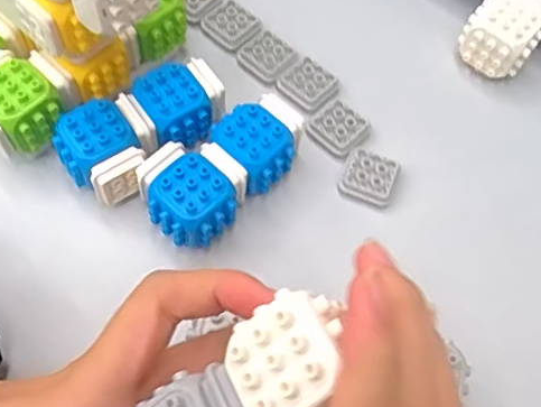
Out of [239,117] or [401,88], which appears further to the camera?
[401,88]

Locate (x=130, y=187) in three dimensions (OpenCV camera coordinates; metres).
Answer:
(-0.068, -0.008, 0.304)

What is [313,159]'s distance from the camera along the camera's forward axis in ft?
1.077

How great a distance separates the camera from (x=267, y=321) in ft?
0.548

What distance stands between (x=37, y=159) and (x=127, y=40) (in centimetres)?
7.5

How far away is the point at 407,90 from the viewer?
0.358m

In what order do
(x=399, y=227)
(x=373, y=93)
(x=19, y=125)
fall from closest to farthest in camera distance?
1. (x=19, y=125)
2. (x=399, y=227)
3. (x=373, y=93)

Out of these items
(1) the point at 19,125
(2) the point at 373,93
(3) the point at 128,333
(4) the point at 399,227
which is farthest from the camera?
(2) the point at 373,93

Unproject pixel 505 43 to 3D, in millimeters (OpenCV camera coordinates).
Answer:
(125, -85, 338)

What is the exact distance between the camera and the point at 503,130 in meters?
0.355

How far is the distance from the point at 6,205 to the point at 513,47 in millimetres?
274

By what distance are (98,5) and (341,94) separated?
15.9 centimetres

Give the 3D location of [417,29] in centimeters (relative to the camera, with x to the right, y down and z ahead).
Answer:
(8.8, -10.4, 37.9)

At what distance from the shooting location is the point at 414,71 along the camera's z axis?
36.5 cm

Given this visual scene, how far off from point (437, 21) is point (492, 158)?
95mm

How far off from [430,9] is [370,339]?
0.953ft

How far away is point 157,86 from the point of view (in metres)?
0.300

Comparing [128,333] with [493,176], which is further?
[493,176]

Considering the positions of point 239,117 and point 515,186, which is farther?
point 515,186

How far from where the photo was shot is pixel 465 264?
319mm

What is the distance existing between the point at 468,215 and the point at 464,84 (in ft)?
0.267

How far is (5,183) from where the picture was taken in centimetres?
31.6

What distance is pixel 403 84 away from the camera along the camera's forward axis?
14.17 inches
